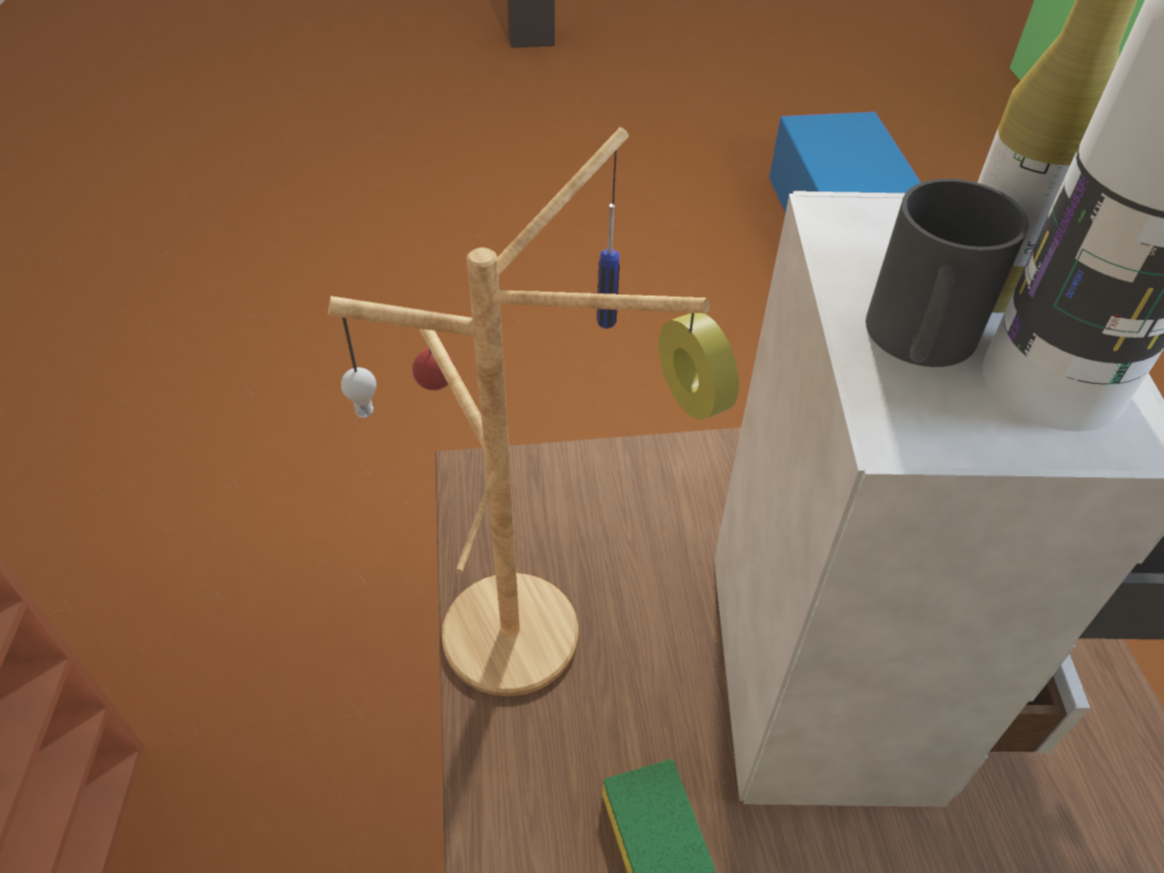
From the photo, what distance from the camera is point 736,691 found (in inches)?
37.26

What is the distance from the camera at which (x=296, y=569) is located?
200.7 centimetres

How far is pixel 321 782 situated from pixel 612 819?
98.5cm

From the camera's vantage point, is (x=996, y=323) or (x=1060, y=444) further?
(x=996, y=323)

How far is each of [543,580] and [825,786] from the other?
1.215 ft

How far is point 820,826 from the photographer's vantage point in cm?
90.5

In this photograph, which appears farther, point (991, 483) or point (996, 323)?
point (996, 323)

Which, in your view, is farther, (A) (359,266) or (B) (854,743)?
(A) (359,266)

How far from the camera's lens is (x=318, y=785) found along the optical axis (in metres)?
1.697

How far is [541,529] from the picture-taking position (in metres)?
1.139

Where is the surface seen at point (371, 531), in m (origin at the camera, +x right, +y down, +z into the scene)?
(-0.463, 0.208, 2.079)

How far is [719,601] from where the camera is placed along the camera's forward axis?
1.069 metres

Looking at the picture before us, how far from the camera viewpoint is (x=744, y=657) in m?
0.907

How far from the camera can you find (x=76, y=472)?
2.177 meters

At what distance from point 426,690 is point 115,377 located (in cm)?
122.4

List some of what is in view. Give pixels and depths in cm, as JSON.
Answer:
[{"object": "ball", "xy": [429, 371], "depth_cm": 93.0}]

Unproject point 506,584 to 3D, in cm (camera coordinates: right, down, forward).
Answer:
(-7.5, 14.8, 94.7)

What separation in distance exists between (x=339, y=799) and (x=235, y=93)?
2646mm
